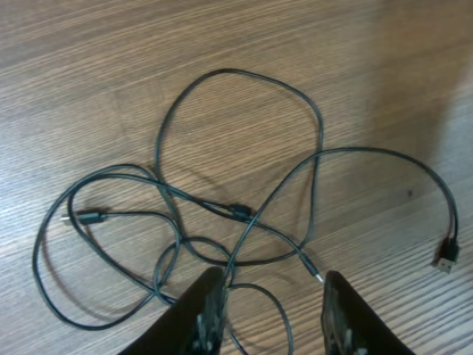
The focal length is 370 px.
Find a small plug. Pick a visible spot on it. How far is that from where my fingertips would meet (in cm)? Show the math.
Where the fingertips would meet: at (274, 287), depth: about 9.5 cm
Small plug: at (450, 247), depth: about 36.6 cm
Forward = object depth - fingertip depth = 36.6 - 9.5 = 27.1 cm
Right of the fingertips: about 17.3 cm
Down from the fingertips: about 5.7 cm
Straight-line distance = sqrt(forward^2 + right^2 + down^2) = sqrt(27.1^2 + 17.3^2 + 5.7^2) = 32.7 cm
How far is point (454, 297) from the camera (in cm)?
37.4
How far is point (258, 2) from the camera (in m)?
0.33
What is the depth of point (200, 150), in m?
0.32
